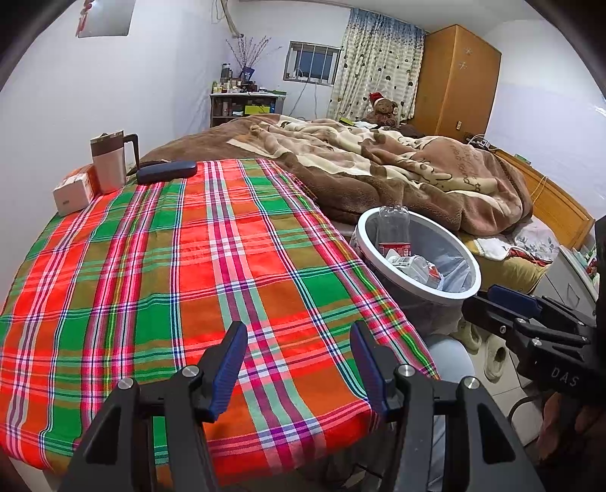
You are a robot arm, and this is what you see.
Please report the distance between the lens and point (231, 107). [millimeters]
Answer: 1942
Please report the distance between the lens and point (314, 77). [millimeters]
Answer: 2000
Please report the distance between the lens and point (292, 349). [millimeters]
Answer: 197
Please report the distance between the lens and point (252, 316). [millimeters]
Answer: 218
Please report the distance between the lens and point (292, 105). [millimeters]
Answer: 2169
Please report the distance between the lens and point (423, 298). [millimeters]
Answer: 269
